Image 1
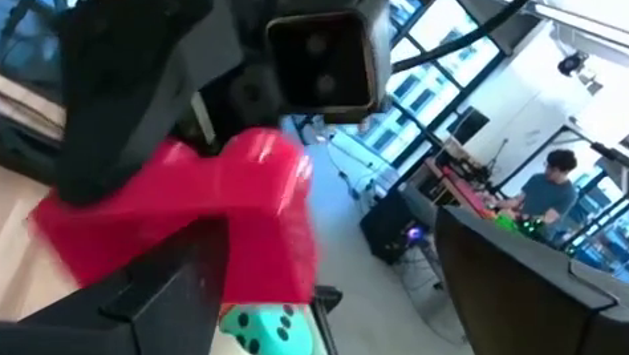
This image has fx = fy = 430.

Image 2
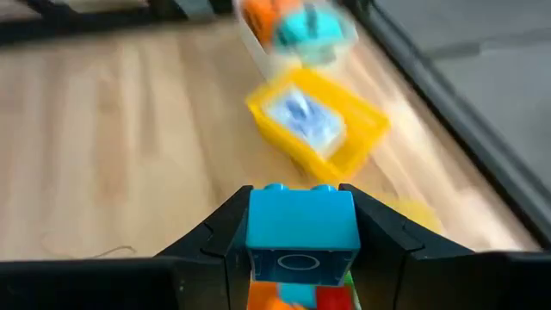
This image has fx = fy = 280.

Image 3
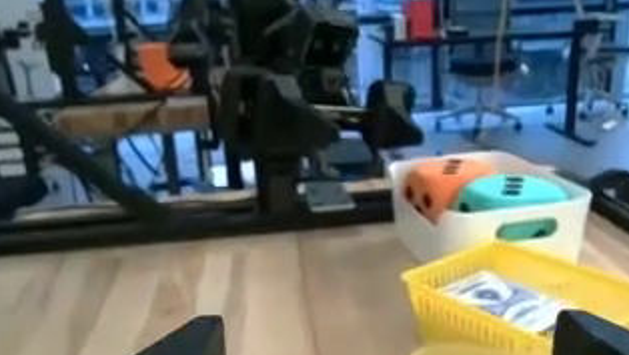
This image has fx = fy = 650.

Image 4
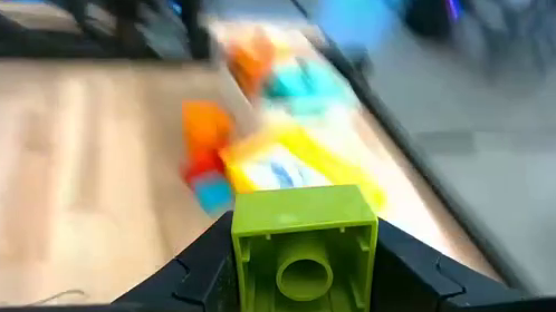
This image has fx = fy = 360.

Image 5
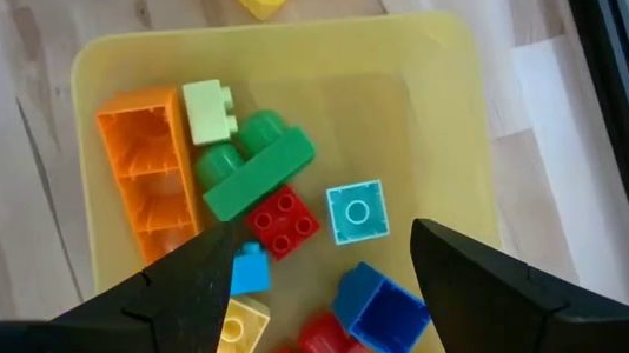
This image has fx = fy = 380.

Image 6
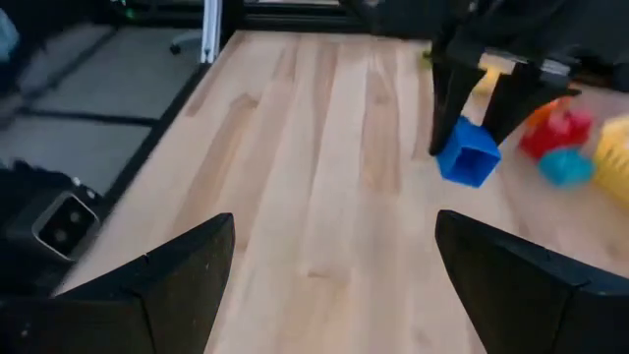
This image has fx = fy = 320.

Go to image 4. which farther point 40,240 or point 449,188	point 449,188
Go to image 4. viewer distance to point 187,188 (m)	0.41
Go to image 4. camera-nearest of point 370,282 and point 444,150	point 370,282
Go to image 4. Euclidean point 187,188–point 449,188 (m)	0.34
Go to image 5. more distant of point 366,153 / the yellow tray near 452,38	point 366,153
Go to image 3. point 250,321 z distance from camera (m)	0.54
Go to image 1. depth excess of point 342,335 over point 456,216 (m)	2.26
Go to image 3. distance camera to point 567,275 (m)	0.48
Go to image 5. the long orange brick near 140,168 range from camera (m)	0.18
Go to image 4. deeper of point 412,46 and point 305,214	point 412,46
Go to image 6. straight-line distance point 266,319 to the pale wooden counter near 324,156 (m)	0.17
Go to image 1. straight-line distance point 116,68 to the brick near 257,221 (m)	0.07
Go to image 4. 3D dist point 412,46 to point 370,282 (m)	3.47
